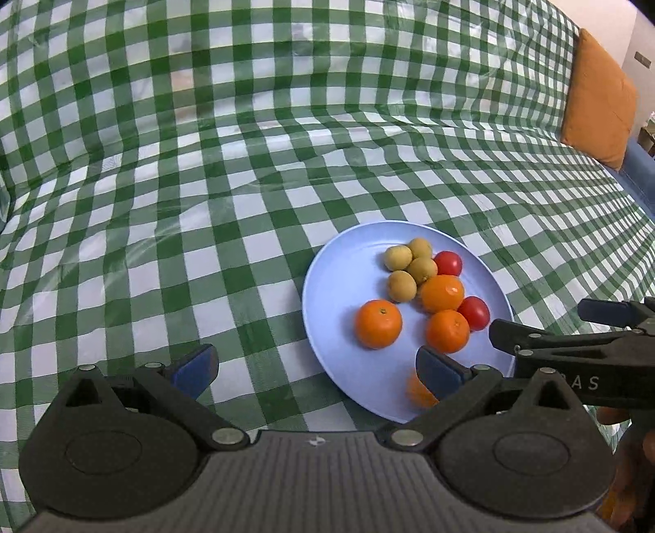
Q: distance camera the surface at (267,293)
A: It's about 0.262 m away.
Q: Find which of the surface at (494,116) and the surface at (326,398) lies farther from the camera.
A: It would be the surface at (494,116).
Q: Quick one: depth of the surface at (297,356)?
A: Maybe 0.232 m.
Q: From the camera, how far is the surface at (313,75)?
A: I'd say 0.408 m.
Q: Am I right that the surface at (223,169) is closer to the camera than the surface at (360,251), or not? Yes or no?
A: No
